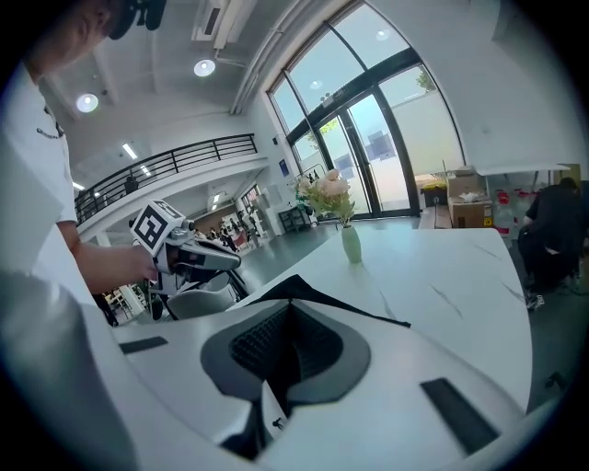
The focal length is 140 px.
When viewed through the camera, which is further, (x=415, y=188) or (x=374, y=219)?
(x=374, y=219)

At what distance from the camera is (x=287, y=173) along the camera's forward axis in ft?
12.548

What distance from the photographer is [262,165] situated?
4.297 m

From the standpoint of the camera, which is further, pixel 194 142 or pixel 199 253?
pixel 194 142

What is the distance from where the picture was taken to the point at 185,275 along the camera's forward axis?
0.226 metres

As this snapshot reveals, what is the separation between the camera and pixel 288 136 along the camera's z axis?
3535mm

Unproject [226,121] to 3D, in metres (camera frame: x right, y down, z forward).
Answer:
(-2.217, -3.723, 3.783)

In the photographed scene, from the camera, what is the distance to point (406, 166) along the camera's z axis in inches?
73.90

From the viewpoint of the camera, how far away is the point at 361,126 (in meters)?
2.175

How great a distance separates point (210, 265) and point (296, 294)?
0.733 ft

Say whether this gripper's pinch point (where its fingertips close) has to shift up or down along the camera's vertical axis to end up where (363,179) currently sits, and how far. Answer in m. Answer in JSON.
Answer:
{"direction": "up", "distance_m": 1.120}

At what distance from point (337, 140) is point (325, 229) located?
212.3 cm

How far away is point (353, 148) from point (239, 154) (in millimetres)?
3436

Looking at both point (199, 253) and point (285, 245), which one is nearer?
point (199, 253)

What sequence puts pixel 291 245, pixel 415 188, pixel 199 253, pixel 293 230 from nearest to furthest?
pixel 199 253
pixel 415 188
pixel 291 245
pixel 293 230

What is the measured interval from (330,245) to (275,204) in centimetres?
417.7

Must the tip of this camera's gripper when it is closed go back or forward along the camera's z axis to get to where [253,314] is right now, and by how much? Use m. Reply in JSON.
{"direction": "back", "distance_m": 0.027}

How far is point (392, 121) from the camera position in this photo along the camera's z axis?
66.58 inches

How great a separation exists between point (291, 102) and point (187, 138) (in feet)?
10.386

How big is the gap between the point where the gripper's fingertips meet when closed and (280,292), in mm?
288

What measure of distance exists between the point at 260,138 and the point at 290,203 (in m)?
2.410

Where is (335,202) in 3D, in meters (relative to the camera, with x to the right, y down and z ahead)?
(0.131, -0.084, 0.405)

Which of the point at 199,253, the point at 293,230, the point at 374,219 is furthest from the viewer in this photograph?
the point at 293,230

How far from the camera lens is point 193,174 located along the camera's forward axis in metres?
2.992

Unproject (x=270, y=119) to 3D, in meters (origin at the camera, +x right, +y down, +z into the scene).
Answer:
(-0.625, -3.214, 3.354)

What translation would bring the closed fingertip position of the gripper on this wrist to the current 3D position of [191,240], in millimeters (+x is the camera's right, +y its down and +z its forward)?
(-182, -35, 124)

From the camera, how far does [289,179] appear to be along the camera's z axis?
12.732ft
